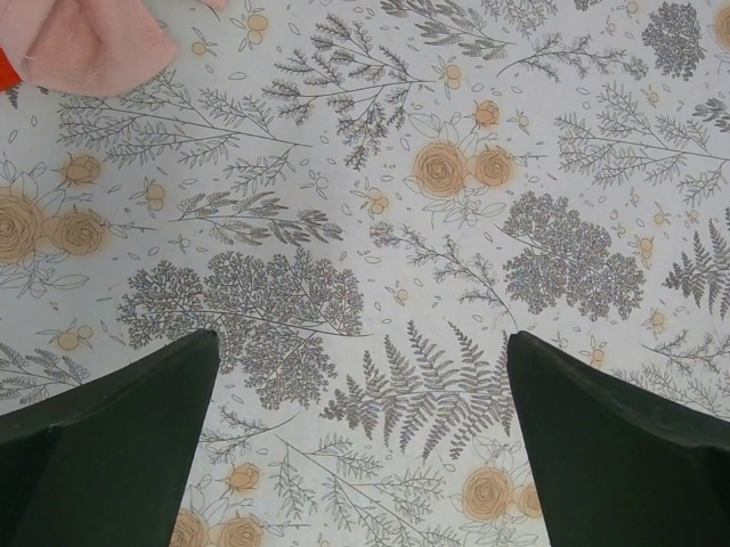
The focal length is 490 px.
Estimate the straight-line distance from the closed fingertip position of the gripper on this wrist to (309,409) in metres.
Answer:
0.198

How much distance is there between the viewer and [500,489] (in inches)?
14.04

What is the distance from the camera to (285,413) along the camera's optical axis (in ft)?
1.073

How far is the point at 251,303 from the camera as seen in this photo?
0.324 metres

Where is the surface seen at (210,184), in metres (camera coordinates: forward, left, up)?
(0.319, 0.100, 0.058)

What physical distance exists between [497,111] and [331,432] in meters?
0.259

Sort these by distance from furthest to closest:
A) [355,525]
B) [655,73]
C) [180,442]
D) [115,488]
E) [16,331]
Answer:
[655,73] → [355,525] → [16,331] → [180,442] → [115,488]

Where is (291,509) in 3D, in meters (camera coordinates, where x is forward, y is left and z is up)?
(0.327, 0.049, -0.159)

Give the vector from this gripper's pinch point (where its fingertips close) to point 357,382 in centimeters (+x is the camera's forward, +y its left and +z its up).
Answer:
(18.8, 0.4, -5.4)

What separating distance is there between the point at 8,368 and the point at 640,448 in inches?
13.39

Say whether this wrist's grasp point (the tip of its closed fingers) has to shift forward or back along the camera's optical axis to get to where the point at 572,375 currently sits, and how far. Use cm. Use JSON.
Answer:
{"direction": "back", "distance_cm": 4.5}

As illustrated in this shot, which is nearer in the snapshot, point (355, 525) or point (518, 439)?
point (355, 525)

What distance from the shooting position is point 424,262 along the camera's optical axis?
13.66 inches

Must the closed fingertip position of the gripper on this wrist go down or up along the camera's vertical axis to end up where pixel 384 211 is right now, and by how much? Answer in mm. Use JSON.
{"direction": "up", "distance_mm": 64}

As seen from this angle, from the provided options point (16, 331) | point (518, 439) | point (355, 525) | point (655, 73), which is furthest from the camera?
point (655, 73)

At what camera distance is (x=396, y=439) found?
1.121 ft

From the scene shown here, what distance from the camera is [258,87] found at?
0.326 m

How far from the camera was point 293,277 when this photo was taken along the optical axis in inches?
12.96

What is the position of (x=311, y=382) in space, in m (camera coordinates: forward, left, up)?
(0.331, 0.036, -0.073)

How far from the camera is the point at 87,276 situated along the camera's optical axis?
0.998 feet

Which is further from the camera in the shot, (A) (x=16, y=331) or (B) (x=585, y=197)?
(B) (x=585, y=197)

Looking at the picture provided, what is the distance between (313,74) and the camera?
0.333m

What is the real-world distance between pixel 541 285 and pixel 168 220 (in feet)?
0.871

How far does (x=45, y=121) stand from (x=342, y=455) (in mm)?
285

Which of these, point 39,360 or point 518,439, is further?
point 518,439

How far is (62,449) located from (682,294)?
0.436m

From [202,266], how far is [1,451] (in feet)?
0.859
